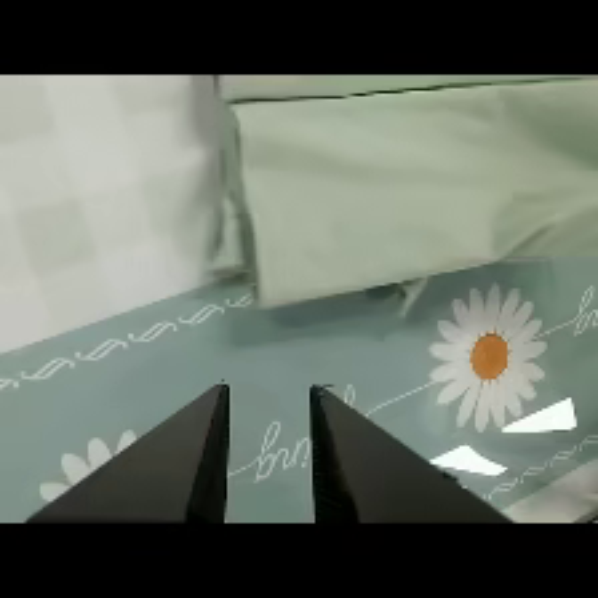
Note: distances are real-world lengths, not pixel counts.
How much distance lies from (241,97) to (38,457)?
269mm

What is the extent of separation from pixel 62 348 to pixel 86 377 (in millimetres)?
24

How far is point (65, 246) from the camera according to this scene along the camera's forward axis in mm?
399

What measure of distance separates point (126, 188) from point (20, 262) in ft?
0.27

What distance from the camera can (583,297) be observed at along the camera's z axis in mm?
571

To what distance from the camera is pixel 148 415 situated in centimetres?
42.6

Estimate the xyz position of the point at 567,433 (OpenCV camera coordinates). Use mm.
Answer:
(257, 111, 571)

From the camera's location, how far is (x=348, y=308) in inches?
18.85

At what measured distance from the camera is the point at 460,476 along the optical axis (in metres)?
0.53

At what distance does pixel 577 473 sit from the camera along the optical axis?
579mm

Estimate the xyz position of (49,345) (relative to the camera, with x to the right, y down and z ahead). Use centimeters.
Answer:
(-14.3, 2.3, 39.9)

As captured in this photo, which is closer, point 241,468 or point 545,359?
point 241,468

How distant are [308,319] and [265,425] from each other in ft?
0.27

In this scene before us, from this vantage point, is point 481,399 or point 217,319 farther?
point 481,399

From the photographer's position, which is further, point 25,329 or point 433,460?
point 433,460

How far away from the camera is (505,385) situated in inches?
21.30

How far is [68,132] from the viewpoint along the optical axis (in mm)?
396

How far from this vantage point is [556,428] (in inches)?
22.31

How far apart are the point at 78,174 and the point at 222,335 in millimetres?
140

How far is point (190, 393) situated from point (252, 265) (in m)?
0.10

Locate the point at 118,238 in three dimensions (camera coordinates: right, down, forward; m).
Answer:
(-0.102, -0.045, 0.412)
